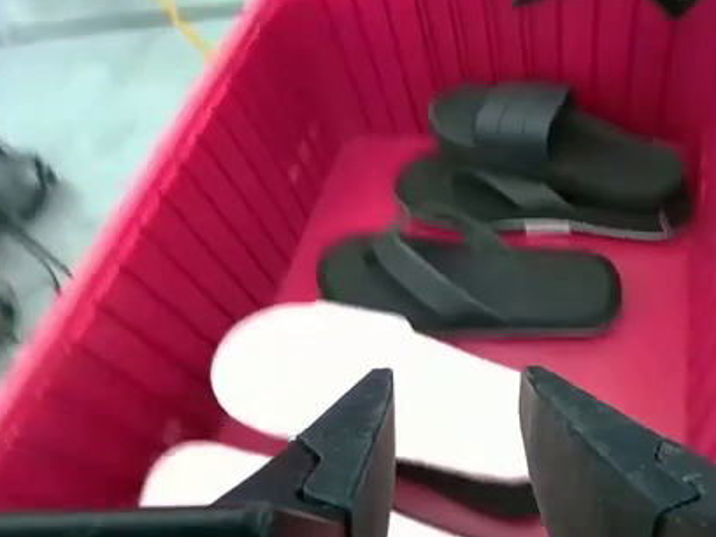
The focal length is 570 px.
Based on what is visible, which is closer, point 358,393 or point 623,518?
point 623,518

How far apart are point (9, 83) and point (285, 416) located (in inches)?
145.37

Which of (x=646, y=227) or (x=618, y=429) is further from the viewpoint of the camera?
(x=646, y=227)

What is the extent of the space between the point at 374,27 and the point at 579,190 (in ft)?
0.83

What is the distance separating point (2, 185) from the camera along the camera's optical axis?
2.47 metres

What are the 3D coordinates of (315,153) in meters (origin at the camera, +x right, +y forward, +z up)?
(-0.048, 0.665, 0.132)

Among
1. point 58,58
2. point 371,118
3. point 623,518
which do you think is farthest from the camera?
point 58,58

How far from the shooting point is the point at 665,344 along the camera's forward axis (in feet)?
1.47

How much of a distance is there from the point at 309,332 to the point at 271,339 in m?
0.03

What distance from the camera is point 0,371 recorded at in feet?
6.65

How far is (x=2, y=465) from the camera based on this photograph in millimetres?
360

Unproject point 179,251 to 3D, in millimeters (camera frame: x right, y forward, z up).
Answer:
(-150, 495, 14)

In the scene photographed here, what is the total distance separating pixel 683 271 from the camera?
477 millimetres

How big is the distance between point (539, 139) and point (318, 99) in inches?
10.73

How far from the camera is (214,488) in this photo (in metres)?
0.38

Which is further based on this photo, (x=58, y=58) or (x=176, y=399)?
(x=58, y=58)

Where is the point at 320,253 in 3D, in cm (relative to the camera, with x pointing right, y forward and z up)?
(-4.0, 62.4, 1.6)

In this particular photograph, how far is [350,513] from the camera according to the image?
2.38 inches

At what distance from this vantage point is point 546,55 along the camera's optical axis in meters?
0.52

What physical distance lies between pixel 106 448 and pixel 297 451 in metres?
0.42

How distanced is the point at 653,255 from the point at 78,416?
0.49 meters

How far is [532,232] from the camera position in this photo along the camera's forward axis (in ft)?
1.81

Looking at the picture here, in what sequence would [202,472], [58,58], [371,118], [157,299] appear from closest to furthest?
1. [202,472]
2. [157,299]
3. [371,118]
4. [58,58]
